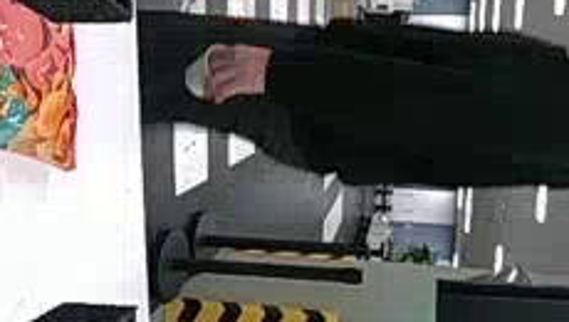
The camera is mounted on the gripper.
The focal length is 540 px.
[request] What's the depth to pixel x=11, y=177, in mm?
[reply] 448 millimeters
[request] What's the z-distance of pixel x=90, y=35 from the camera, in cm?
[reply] 54.5 centimeters
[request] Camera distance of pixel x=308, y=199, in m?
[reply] 5.954 meters
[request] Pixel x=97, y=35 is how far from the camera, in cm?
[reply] 55.7 centimeters
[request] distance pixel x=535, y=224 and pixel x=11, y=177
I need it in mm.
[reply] 6760 millimeters
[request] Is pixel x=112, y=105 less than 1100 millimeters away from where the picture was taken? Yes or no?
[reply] yes
